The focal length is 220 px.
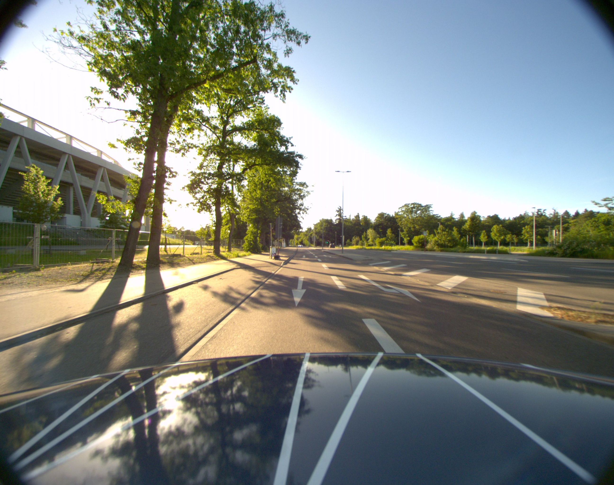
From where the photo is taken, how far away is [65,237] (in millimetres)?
40102

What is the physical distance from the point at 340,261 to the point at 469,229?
24.9 metres

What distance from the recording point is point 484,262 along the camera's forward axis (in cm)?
1602

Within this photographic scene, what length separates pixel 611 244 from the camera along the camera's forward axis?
18.4 metres

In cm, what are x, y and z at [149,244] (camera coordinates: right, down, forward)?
(-939, -5, 1273)

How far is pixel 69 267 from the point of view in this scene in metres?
11.5

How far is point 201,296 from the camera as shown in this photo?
6780 mm

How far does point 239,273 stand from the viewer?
11848 millimetres

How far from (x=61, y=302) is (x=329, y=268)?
11.8 m

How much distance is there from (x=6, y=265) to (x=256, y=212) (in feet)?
76.8

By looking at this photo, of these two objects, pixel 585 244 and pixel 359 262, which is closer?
pixel 359 262

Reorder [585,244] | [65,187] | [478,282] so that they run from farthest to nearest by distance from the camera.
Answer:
[65,187] → [585,244] → [478,282]

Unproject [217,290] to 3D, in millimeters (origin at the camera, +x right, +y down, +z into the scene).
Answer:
(-3240, 1620, 7725)

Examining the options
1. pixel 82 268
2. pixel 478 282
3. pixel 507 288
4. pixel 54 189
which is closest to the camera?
pixel 507 288

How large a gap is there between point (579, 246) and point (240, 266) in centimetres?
2913

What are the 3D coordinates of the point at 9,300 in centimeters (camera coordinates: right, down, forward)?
(-754, 139, 544)

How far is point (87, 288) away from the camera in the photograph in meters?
6.91

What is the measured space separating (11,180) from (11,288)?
71.1 metres

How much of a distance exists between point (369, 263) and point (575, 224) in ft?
143

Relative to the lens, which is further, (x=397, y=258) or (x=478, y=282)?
(x=397, y=258)

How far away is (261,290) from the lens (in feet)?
26.6

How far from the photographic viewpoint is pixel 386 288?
794 cm

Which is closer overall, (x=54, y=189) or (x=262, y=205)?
(x=54, y=189)
